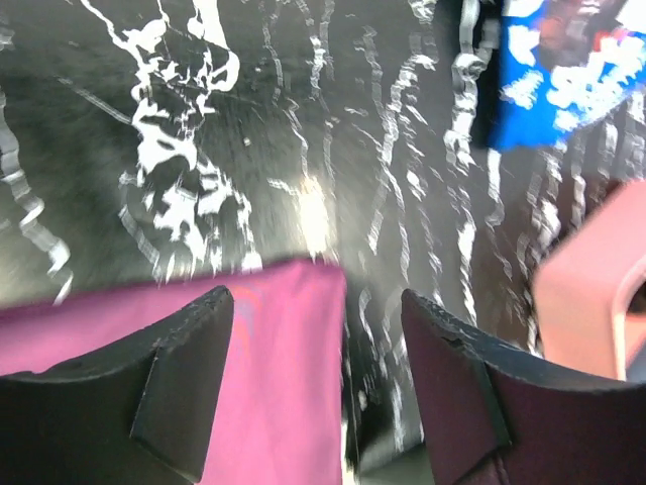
In which lateral direction, left or right, does the fabric at pixel 277,426 sit relative to the gripper?
=> left
